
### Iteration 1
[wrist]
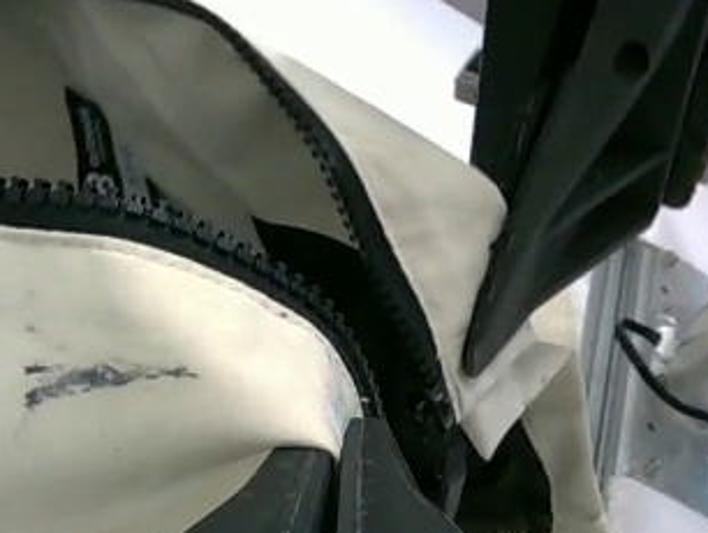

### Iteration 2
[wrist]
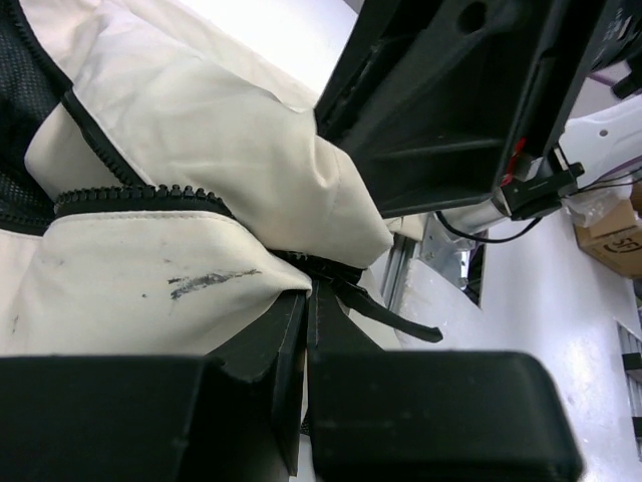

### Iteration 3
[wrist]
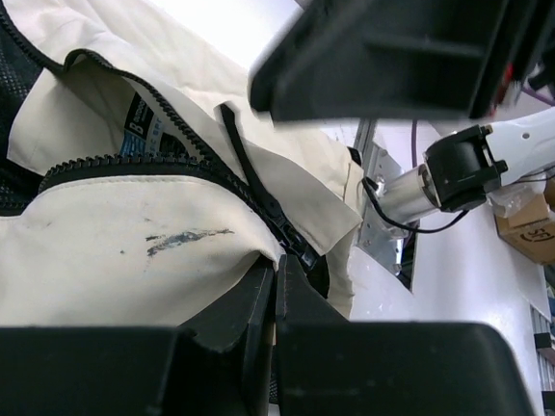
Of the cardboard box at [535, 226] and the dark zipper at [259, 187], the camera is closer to the dark zipper.
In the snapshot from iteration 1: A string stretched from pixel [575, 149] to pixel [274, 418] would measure 0.12 metres.
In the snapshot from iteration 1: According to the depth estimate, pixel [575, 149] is 0.21 metres from the camera.
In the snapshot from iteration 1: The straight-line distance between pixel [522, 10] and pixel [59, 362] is 0.14 metres.
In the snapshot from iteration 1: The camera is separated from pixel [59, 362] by 0.13 metres.
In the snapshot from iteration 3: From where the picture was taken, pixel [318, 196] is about 0.18 metres away.
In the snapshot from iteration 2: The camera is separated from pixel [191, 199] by 0.12 metres.
